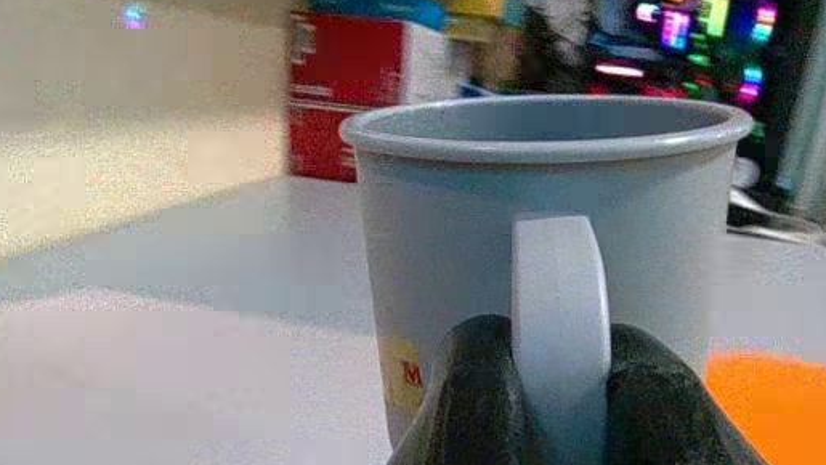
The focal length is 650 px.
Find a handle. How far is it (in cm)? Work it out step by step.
Pixel: (562, 307)
Edge pixels: (522, 377), (607, 377)
Apparent span = 607 - 522 = 85 px
Actual span ≈ 1.0 cm
Depth = focal length * actual span / apparent span = 650 * 1.0 / 85 = 7.6 cm
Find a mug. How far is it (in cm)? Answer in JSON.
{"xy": [562, 214], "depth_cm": 10.3}
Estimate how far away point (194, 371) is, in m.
0.33
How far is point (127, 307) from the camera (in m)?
0.40
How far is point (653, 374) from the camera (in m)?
0.08
